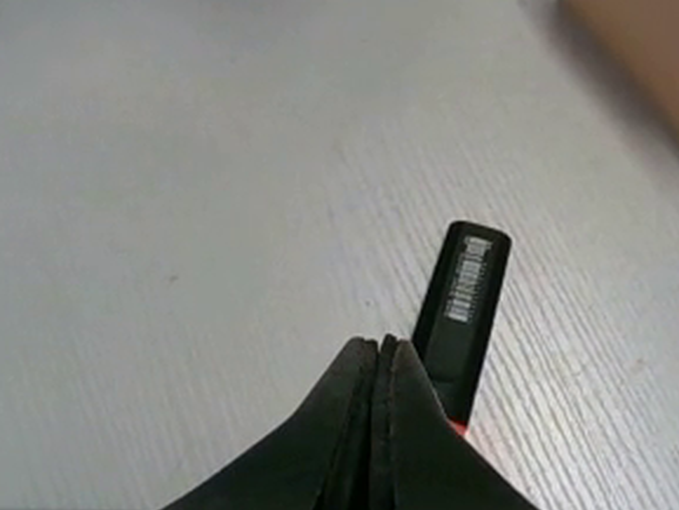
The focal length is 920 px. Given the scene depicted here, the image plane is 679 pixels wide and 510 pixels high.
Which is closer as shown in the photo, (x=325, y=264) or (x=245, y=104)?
(x=325, y=264)

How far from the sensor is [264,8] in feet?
1.256

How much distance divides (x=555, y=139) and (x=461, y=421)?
0.393 ft

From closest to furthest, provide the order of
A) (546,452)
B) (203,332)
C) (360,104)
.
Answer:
1. (546,452)
2. (203,332)
3. (360,104)

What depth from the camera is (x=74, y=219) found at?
1.168 feet

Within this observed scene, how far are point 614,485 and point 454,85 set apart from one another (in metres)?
0.165

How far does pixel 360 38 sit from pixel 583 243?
0.123 m

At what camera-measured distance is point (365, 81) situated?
369 millimetres

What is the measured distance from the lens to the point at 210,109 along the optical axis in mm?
369

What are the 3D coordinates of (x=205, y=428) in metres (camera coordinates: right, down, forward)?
(-0.046, 0.061, 0.327)

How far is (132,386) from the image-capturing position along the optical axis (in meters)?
0.333

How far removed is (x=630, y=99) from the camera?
361 mm

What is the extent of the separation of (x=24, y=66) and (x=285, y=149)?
0.112m

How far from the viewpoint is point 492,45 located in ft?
1.220

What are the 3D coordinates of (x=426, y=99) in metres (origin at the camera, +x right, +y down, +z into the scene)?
(0.035, -0.062, 0.365)

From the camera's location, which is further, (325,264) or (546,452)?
(325,264)

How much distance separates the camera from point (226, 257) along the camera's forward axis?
348 mm

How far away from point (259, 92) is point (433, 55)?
0.235ft

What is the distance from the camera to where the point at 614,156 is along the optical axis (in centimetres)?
35.3

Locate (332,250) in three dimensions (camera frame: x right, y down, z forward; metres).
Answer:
(-0.002, -0.002, 0.346)

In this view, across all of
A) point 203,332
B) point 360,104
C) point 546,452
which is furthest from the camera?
point 360,104

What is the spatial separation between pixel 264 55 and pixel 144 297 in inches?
4.29
